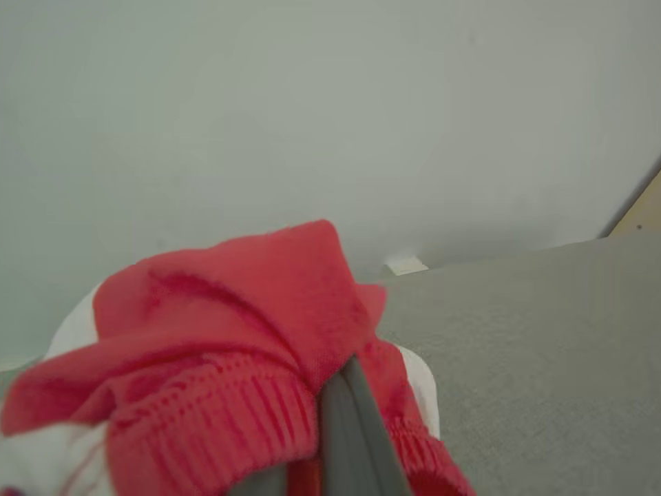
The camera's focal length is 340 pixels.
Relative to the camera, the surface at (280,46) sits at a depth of 33.9 cm.
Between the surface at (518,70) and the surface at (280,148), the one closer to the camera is the surface at (280,148).
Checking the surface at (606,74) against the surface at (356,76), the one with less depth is the surface at (356,76).
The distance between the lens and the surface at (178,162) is 35.8 cm.
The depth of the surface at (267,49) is 33.5 cm.
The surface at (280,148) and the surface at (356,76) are 11.4 cm apart.
